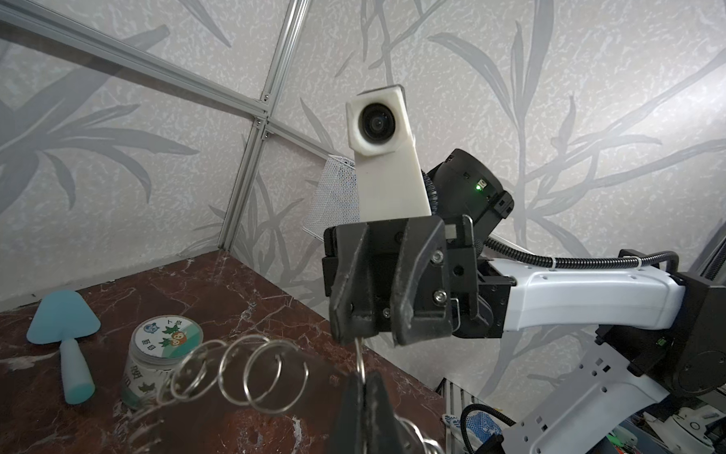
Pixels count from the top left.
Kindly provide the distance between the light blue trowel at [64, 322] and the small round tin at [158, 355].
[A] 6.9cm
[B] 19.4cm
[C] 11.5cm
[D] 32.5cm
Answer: [B]
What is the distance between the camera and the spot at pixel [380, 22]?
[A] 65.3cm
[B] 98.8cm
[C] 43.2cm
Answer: [A]
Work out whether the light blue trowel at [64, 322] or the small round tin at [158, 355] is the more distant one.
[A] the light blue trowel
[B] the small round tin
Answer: [A]
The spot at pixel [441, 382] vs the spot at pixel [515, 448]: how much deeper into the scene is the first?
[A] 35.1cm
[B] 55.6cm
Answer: [A]
